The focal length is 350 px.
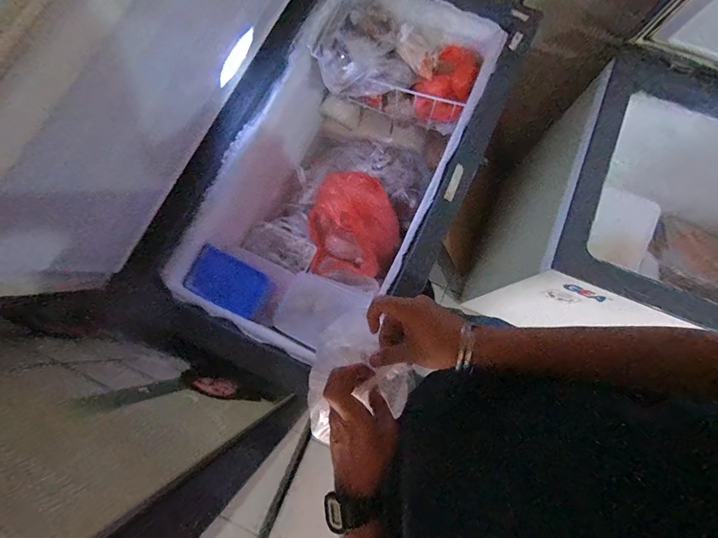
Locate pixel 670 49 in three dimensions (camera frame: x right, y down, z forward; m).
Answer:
(0.701, -0.495, 0.782)

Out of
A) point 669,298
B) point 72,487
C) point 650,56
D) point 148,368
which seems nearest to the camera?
point 72,487

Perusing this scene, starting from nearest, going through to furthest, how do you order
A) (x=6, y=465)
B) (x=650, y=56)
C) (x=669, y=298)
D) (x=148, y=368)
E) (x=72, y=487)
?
(x=6, y=465) → (x=72, y=487) → (x=148, y=368) → (x=669, y=298) → (x=650, y=56)

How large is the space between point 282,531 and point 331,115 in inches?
60.47

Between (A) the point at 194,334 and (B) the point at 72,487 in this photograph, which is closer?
(B) the point at 72,487

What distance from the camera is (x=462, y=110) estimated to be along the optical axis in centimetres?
87.9

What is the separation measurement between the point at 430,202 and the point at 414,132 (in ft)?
1.47

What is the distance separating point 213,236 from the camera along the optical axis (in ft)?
2.95

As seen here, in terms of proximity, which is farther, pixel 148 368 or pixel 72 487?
pixel 148 368

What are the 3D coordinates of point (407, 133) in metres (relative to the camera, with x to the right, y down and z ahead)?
(0.157, -0.441, 1.133)

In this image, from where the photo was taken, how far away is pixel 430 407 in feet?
1.53

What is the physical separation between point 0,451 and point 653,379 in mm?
629

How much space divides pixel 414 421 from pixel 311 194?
849 mm

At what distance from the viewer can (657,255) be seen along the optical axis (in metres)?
1.04

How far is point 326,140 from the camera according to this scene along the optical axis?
3.783 feet

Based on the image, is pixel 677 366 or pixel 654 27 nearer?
pixel 677 366

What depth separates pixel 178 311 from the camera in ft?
2.36

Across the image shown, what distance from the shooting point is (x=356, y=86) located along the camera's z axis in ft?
2.92

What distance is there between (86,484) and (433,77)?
1.03 m

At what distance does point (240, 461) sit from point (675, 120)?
1264 mm

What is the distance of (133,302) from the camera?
2.176 ft

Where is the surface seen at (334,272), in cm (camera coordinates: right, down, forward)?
(-7.4, 1.0, 103.7)

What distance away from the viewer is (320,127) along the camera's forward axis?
114.0 centimetres
